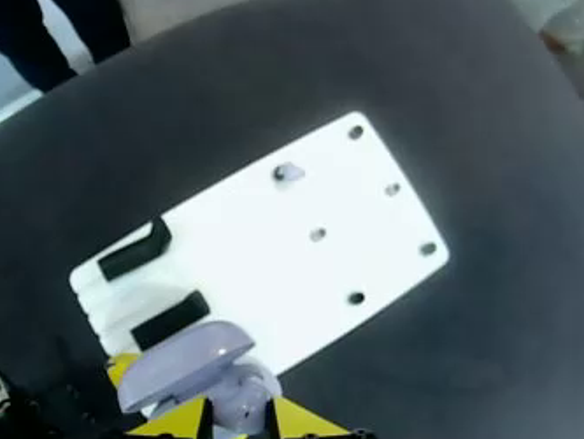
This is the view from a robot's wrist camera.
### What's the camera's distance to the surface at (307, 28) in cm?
35.6

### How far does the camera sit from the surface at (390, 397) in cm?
28.6

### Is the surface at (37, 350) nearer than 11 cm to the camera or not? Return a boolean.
false

